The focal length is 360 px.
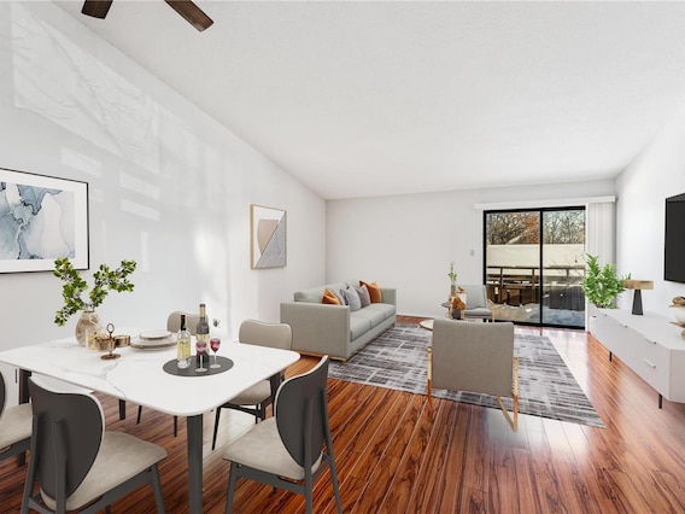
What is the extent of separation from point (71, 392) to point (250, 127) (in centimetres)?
416

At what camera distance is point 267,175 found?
5.65 metres

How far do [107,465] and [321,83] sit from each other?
3510 mm

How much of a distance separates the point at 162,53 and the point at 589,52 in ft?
12.3

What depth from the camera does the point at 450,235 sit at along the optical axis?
6662 mm

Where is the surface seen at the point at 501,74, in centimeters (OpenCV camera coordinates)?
(141, -163, 326)

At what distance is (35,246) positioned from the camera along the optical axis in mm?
2811

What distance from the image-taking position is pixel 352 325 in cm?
438

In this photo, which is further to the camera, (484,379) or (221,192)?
(221,192)

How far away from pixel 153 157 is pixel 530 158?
15.6ft

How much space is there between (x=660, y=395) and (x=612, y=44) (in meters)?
2.84

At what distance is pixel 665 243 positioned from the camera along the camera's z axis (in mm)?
3849

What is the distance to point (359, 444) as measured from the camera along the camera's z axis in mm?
2485

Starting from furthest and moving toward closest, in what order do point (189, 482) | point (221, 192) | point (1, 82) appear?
point (221, 192), point (1, 82), point (189, 482)

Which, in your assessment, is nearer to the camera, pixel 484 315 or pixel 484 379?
pixel 484 379

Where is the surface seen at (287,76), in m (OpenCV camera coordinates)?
(-0.56, -1.81, 3.59)

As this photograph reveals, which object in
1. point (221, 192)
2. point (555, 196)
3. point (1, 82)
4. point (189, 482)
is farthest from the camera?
point (555, 196)

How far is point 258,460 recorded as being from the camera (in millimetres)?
1490

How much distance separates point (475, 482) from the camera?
211cm

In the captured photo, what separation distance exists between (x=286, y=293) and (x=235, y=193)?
198 centimetres

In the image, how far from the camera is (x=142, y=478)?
4.73 feet

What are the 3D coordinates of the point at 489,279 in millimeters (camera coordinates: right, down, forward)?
(2591, 396, 6488)

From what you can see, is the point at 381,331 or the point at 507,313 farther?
the point at 507,313
